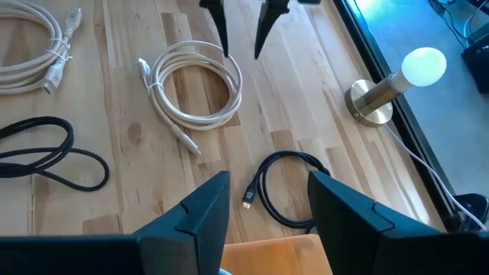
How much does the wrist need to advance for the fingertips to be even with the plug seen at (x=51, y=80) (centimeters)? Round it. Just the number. 22
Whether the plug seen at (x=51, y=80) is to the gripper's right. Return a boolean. false
